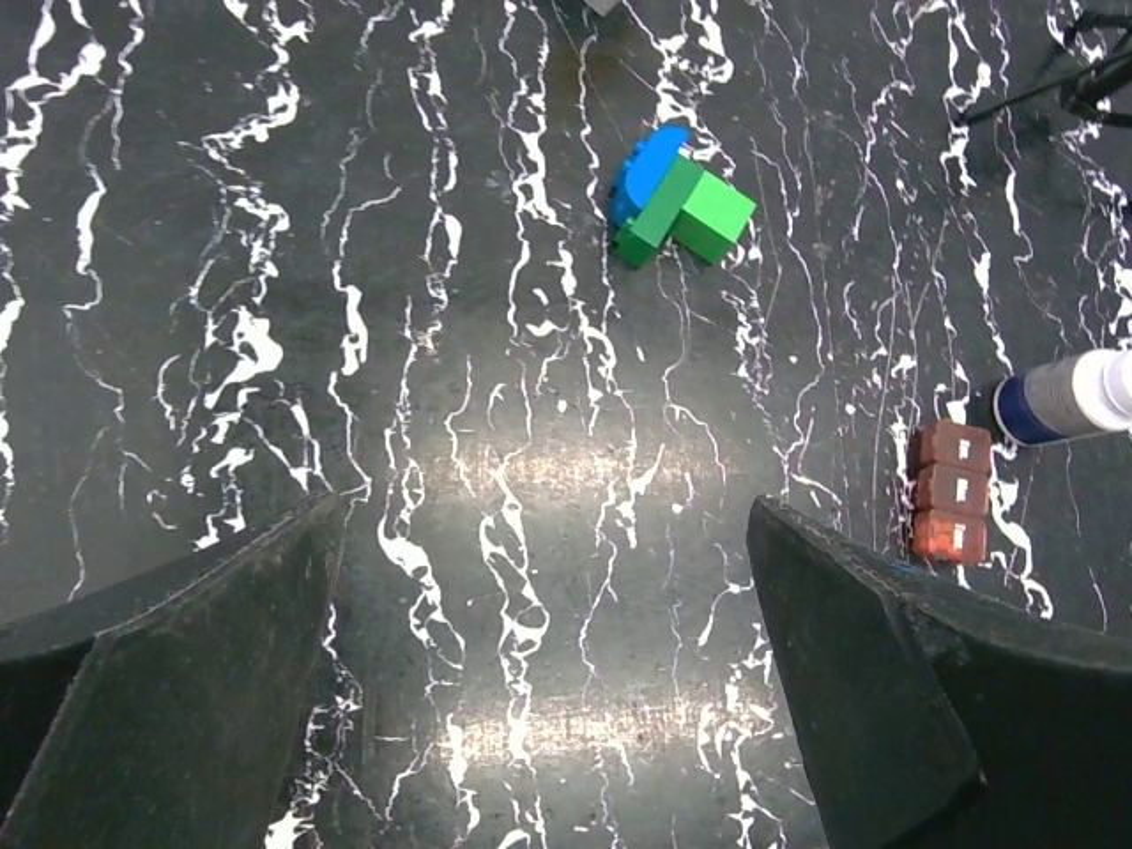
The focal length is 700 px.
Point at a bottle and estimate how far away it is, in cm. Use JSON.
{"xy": [1079, 397], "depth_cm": 40.3}
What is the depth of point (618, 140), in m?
0.45
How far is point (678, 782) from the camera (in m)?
0.38
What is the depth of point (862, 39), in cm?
50.4
